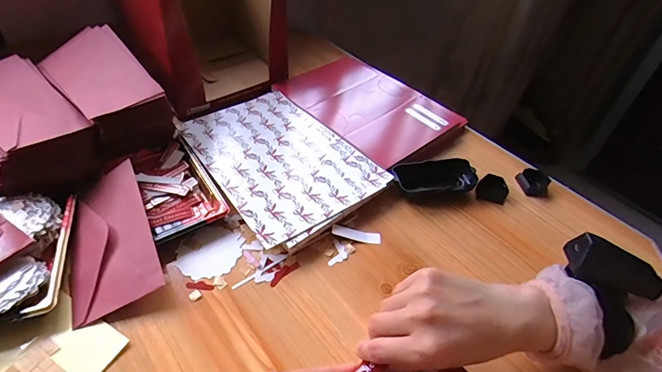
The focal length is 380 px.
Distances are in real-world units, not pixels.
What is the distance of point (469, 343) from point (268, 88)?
501mm

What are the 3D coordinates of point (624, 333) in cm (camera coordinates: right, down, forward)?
(24.1, 12.1, 31.2)

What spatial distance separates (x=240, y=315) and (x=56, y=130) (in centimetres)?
30.1

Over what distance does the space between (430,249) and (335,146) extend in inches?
7.55

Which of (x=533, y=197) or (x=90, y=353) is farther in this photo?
(x=533, y=197)

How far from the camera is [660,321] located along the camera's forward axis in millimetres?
312

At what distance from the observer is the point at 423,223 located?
1.571ft

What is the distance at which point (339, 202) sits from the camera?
0.464 metres

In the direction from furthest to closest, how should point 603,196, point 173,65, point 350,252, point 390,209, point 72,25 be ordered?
1. point 603,196
2. point 72,25
3. point 173,65
4. point 390,209
5. point 350,252

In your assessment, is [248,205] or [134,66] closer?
[248,205]

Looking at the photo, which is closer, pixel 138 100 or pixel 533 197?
pixel 138 100

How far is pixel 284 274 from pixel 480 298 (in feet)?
0.663

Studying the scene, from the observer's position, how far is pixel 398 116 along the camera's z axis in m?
0.603

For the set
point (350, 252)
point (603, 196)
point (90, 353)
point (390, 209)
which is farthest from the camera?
point (603, 196)

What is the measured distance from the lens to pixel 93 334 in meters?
0.354

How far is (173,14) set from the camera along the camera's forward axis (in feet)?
1.607

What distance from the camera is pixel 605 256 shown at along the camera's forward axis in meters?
0.313

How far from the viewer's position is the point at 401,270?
426mm

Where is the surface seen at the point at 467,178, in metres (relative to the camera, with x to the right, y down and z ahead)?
(0.186, -0.010, 0.519)

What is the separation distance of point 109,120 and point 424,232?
41.6 cm

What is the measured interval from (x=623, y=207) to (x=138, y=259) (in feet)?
6.275

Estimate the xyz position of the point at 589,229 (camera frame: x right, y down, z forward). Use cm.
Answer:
(32.9, 5.6, 48.5)

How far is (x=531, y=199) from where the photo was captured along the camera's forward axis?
51.7 centimetres
